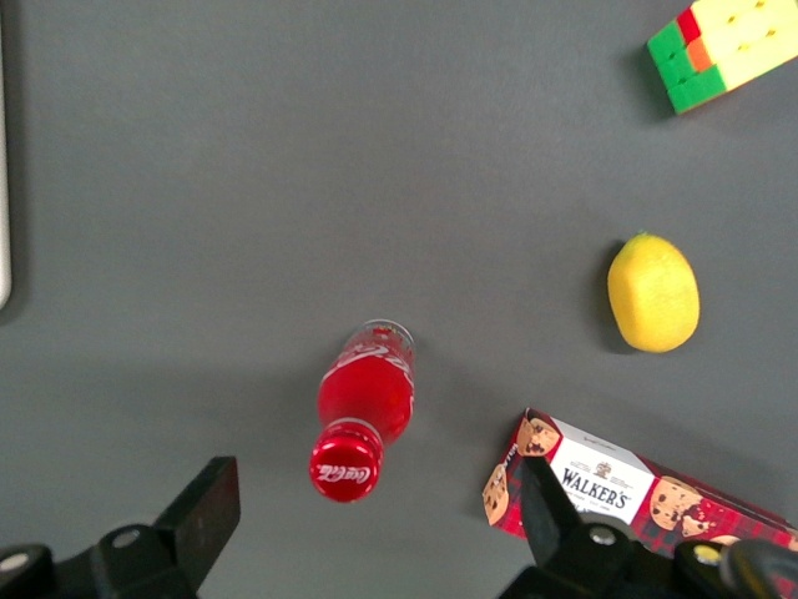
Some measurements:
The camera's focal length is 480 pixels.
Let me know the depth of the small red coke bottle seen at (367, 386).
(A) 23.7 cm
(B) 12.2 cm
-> A
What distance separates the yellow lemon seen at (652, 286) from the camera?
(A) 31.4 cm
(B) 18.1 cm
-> A
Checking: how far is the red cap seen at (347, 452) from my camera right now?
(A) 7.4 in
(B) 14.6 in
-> A
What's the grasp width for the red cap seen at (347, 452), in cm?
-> 2.7 cm
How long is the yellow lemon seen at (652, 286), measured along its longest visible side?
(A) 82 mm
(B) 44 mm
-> A
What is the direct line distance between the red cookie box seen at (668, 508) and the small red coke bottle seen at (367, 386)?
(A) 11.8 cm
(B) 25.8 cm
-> B
